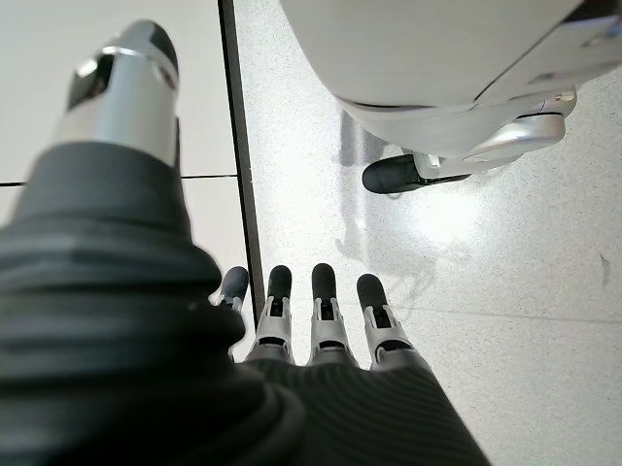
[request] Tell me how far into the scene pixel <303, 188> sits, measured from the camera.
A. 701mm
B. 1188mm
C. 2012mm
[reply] A.
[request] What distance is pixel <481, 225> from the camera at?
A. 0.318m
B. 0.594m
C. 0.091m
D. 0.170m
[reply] B.
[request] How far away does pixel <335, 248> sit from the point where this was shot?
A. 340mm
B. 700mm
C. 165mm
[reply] B.
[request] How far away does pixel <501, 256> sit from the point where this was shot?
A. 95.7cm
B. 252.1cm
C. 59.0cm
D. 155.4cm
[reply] C.
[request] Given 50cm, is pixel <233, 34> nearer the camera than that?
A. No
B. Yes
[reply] A.
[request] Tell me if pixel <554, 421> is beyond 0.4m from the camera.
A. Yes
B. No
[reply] A.
